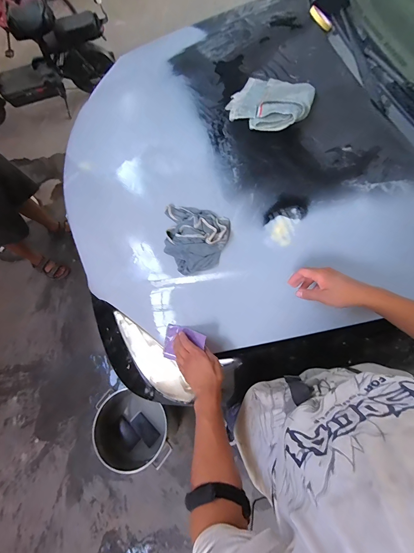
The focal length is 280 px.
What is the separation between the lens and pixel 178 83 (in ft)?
3.23

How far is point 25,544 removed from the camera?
4.065ft

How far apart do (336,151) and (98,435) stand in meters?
1.44

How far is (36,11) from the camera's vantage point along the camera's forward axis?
1815 mm

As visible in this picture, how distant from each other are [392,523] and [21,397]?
1.82 metres

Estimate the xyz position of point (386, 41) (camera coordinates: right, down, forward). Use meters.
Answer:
(0.596, -0.778, 0.924)

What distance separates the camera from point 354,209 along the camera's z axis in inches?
27.76

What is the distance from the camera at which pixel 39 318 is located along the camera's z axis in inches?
64.36

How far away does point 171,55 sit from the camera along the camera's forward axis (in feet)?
3.57

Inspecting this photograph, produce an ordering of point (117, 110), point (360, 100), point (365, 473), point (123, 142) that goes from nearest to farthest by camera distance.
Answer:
1. point (365, 473)
2. point (360, 100)
3. point (123, 142)
4. point (117, 110)

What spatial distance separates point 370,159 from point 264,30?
2.299 feet

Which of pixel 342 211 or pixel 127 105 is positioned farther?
pixel 127 105

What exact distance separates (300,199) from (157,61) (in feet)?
2.82

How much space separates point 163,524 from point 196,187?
1441mm

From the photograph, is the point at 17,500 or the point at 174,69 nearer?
the point at 174,69

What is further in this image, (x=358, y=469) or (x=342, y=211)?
(x=342, y=211)

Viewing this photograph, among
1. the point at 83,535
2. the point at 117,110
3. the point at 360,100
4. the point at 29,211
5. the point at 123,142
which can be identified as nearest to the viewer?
the point at 360,100

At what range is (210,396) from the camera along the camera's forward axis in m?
0.52

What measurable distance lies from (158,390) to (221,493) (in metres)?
0.53

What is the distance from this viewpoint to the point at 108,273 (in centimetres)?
80.9

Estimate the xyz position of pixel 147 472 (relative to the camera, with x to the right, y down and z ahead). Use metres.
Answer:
(-0.283, 0.926, 1.316)

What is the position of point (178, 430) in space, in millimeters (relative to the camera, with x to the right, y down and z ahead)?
(-144, 768, 1389)

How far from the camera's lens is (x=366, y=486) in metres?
0.20
